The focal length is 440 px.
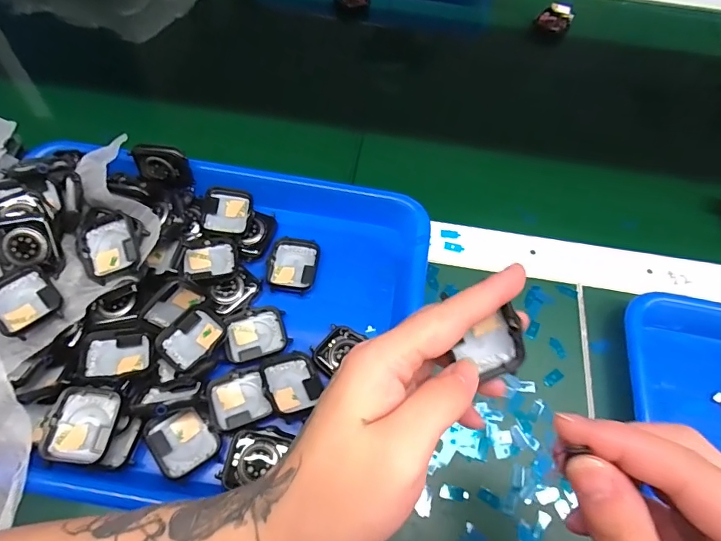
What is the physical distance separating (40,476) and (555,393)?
0.333 metres

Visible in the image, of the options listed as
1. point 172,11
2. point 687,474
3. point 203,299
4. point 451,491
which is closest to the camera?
point 687,474

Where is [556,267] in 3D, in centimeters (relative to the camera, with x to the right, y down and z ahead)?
(16.3, -0.3, 37.0)

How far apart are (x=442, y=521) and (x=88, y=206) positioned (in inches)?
12.85

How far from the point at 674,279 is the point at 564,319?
109 mm

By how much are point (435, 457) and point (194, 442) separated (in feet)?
0.522

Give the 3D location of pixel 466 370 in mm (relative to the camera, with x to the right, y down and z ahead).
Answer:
(48, 46, 203)

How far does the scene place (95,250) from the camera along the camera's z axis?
31.1 cm

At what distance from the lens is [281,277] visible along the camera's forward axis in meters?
0.345

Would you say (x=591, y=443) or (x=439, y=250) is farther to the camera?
(x=439, y=250)

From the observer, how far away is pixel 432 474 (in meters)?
0.293

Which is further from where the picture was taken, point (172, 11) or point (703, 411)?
point (172, 11)

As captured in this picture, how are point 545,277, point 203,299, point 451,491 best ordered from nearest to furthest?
point 451,491, point 203,299, point 545,277

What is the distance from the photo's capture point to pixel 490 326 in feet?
0.735

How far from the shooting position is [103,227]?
0.315 metres

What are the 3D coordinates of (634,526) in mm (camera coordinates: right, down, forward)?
(97, 90, 157)

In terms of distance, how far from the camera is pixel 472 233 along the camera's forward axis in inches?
15.12

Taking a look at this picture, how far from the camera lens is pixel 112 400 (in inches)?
11.00

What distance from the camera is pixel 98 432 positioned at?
0.883 ft

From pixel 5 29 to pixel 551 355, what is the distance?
94.5 cm

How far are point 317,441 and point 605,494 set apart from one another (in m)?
0.107

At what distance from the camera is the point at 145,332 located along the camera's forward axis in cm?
30.8

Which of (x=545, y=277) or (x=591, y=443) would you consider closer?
(x=591, y=443)
